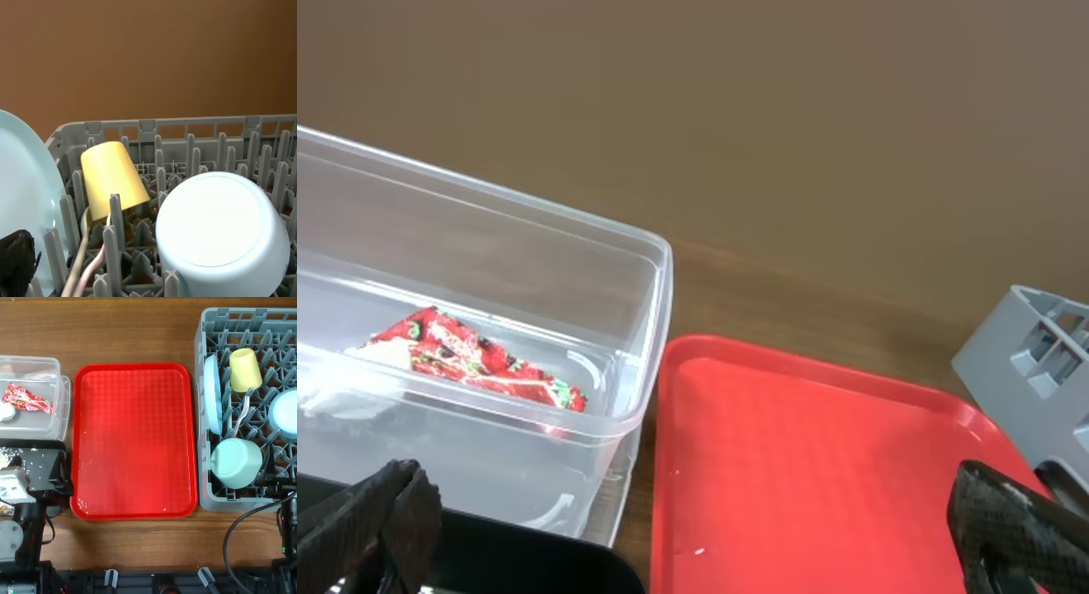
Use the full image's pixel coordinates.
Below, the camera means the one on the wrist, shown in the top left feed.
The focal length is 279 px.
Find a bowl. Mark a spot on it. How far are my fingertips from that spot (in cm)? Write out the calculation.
Where the fingertips would meet: pixel (166, 243), depth ≈ 9.5 cm
Bowl: pixel (221, 234), depth ≈ 21.4 cm
Forward = object depth - fingertip depth = 21.4 - 9.5 = 11.9 cm
Right of the fingertips ≈ 4.2 cm
Down from the fingertips ≈ 3.6 cm
Total distance = √(forward² + right² + down²) = √(11.9² + 4.2² + 3.6²) = 13.1 cm
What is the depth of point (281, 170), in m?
0.400
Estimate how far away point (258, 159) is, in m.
0.523
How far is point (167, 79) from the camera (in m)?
0.587
